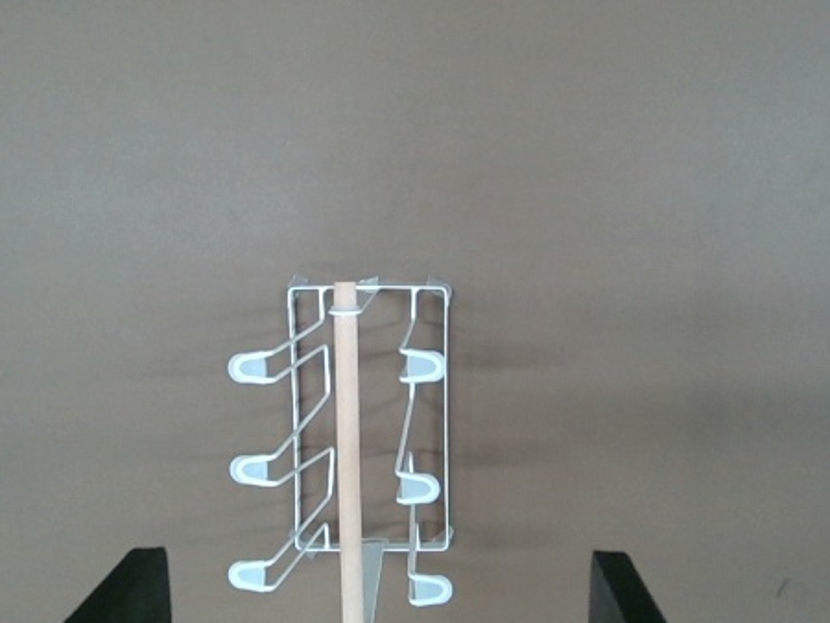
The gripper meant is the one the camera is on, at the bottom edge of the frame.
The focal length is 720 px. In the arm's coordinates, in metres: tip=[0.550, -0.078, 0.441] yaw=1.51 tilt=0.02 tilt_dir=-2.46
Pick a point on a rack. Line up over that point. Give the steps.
Rack: at (318, 352)
Where the gripper would land: (420, 358)
Gap right in the image ~ -0.086 m
Gap up in the image ~ 0.007 m
Image right, in the arm's axes = (cos(yaw), sin(yaw)) = (cos(1.51), sin(1.51)) = (0.061, 0.998)
Image up, in the arm's axes = (-sin(yaw), cos(yaw)) = (-0.998, 0.061)
Move = gap right * image right + gap up * image up = -0.086 * (0.061, 0.998) + 0.007 * (-0.998, 0.061) = (-0.012, -0.085) m
New position = tip + move = (0.550, -0.078) + (-0.012, -0.085) = (0.538, -0.163) m
Distance to move = sqrt((-0.012)**2 + (-0.085)**2) = 0.086 m
Already lined up (within 0.02 m)? 0.086 >= 0.02, so no
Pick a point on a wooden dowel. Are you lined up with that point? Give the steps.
Wooden dowel: at (347, 288)
Where the gripper would land: (420, 358)
Gap right in the image ~ -0.038 m
Gap up in the image ~ 0.064 m
Image right, in the arm's axes = (cos(yaw), sin(yaw)) = (cos(1.51), sin(1.51)) = (0.061, 0.998)
Image up, in the arm's axes = (-sin(yaw), cos(yaw)) = (-0.998, 0.061)
Move = gap right * image right + gap up * image up = -0.038 * (0.061, 0.998) + 0.064 * (-0.998, 0.061) = (-0.066, -0.034) m
New position = tip + move = (0.550, -0.078) + (-0.066, -0.034) = (0.484, -0.112) m
Distance to move = sqrt((-0.066)**2 + (-0.034)**2) = 0.074 m
Lined up (within 0.02 m)? 0.074 >= 0.02, so no
